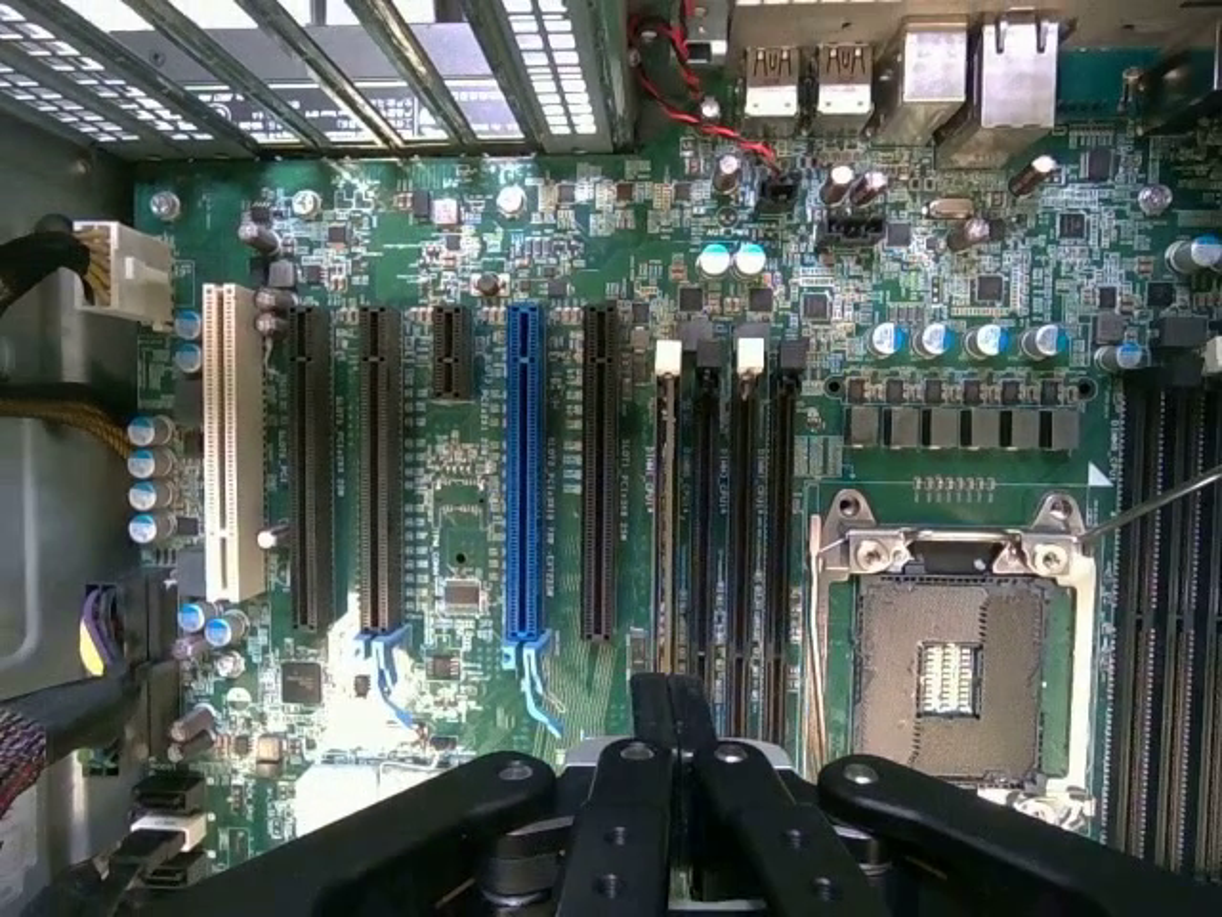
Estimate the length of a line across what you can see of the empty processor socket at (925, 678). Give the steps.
Actual size ≈ 5.1 cm
Edges: (855, 676), (1042, 682)
Size in the image = √((1042 - 855)² + (682 - 676)²) = 187 px
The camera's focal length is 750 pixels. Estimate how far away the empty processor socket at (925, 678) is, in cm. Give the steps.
Distance from the camera = focal length × actual size / size in the image = 750 × 5.1 / 187 = 20.5 cm
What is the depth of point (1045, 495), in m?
0.201
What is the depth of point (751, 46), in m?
0.183
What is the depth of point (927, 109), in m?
0.177
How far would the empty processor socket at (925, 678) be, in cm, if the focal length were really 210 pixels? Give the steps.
Distance from the camera = focal length × actual size / size in the image = 210 × 5.1 / 187 = 5.7 cm
